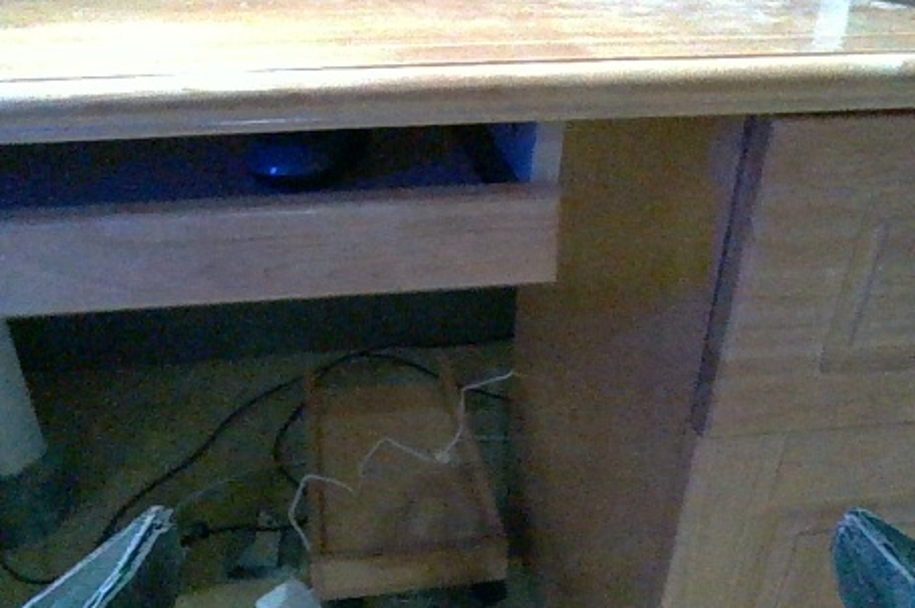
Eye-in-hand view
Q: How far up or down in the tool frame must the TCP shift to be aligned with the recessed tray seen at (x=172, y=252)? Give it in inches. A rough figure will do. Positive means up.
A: -3
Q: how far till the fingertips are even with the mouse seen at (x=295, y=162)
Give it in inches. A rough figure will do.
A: 11
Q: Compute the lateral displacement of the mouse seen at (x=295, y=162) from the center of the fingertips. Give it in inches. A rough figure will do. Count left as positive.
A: 3
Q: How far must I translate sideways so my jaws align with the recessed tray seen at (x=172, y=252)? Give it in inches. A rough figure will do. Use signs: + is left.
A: 5
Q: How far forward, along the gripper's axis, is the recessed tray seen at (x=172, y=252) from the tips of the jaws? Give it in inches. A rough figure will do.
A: 10
